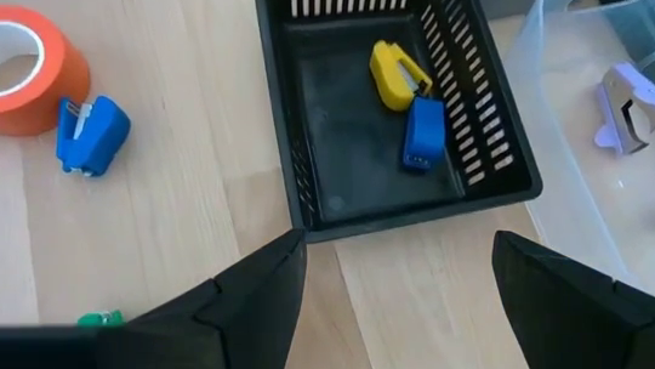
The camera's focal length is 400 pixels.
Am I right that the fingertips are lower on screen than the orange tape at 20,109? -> yes
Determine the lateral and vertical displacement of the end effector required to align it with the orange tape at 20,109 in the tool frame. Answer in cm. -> left by 17 and up by 2
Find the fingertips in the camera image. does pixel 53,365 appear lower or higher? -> lower
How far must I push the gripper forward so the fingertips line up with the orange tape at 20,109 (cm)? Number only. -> 9
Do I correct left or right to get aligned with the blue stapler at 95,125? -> left
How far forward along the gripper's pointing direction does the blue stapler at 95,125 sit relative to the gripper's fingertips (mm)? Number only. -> 93
